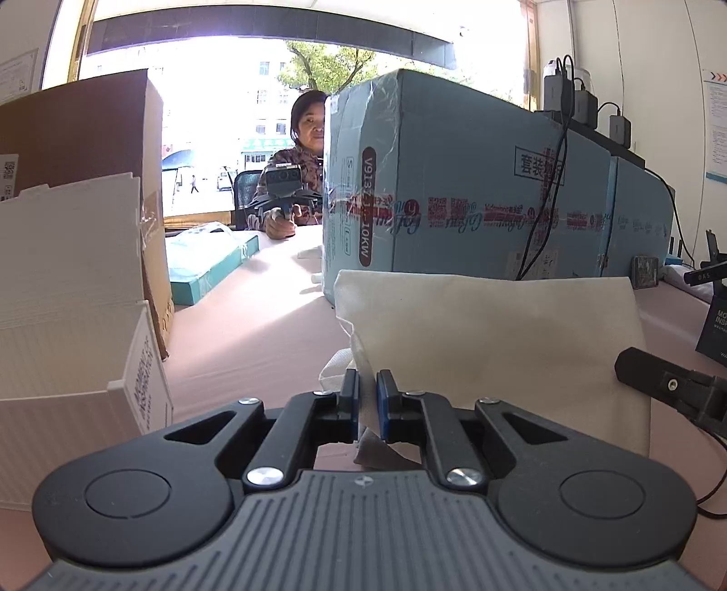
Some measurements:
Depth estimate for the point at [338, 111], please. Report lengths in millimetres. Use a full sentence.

The distance between the lens and the point at [338, 111] is 365 millimetres.

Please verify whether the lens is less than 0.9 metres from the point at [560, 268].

yes

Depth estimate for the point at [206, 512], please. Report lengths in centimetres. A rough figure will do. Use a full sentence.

Relative to the camera, the point at [206, 512] sits at a depth of 5 centimetres.

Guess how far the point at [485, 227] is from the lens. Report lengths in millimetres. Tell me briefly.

The depth of the point at [485, 227] is 373 millimetres.

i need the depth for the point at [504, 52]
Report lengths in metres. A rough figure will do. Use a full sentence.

The point at [504, 52] lies at roughly 2.67 metres from the camera.

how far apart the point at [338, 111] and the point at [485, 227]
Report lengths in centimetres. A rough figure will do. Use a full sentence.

The vector from the point at [338, 111] to the point at [485, 227] has a length of 22 centimetres.

